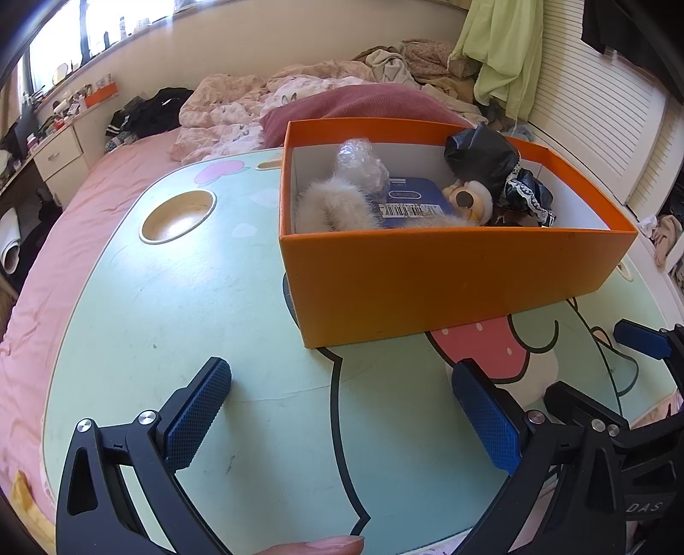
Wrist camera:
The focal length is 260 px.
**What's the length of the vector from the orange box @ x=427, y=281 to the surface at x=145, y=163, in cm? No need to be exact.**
Straight-line distance, the orange box @ x=427, y=281 to the surface at x=145, y=163: 102 centimeters.

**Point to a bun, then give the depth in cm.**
I can't see the bun here.

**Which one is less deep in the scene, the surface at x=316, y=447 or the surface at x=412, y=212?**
Looking at the surface at x=316, y=447 and the surface at x=412, y=212, the camera sits closer to the surface at x=316, y=447.

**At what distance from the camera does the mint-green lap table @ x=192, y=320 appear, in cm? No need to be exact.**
Relative to the camera, the mint-green lap table @ x=192, y=320 sits at a depth of 14 centimeters.

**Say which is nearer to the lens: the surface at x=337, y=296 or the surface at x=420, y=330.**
Between the surface at x=420, y=330 and the surface at x=337, y=296, the nearer to the camera turns out to be the surface at x=337, y=296.

